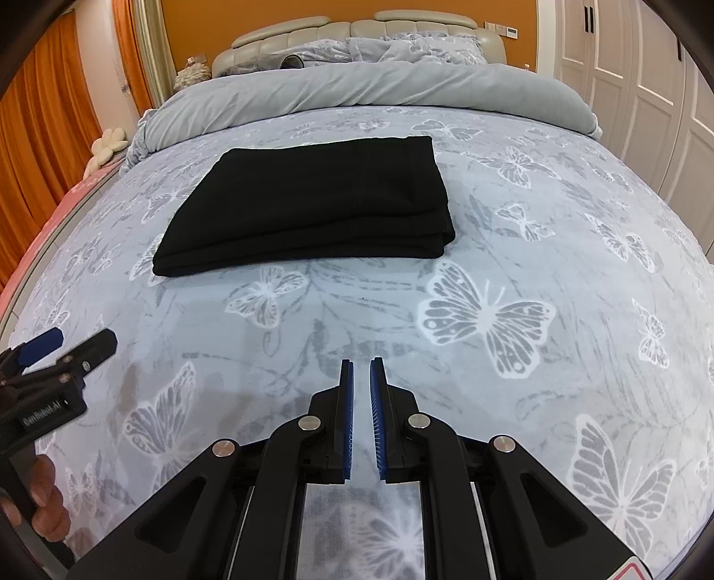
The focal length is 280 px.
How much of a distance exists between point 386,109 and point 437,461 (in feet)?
2.578

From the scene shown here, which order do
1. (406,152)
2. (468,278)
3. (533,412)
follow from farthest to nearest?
(406,152) > (468,278) > (533,412)

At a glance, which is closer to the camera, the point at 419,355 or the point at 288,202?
the point at 419,355

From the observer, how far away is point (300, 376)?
18.0 centimetres

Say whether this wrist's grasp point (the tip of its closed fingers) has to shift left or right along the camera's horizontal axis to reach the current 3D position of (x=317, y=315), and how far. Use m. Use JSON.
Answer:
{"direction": "left", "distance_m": 0.033}

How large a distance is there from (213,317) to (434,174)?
0.775 feet

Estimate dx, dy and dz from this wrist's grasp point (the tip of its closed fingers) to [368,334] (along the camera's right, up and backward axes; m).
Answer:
(0.006, 0.013, -0.067)

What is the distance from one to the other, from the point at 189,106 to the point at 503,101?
1.072 m

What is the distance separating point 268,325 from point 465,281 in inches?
6.44

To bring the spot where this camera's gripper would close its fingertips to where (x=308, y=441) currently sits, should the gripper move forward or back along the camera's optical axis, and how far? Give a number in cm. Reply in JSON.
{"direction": "back", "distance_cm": 5.8}

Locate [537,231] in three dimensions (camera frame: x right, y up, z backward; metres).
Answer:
(0.195, 0.075, -0.252)

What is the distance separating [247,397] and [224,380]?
0.025 m

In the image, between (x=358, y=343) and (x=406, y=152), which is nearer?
(x=358, y=343)

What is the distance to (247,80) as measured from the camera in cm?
71.0

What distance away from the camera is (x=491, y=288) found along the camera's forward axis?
0.692 feet

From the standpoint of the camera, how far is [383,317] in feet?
0.670

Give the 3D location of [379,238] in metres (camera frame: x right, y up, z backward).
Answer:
(0.017, 0.053, -0.230)

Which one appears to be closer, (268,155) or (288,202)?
(288,202)

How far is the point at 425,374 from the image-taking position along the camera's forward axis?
17.4 centimetres

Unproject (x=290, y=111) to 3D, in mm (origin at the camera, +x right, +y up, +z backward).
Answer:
(-212, 584, -691)

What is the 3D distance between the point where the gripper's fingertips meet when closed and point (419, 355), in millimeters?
67

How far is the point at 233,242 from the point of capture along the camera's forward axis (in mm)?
236

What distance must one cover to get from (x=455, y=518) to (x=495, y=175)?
16.10 inches

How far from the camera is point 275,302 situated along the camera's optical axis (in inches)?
8.78

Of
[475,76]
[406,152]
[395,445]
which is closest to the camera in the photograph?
[395,445]

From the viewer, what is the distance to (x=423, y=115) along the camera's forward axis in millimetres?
559

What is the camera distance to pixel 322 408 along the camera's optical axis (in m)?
0.087
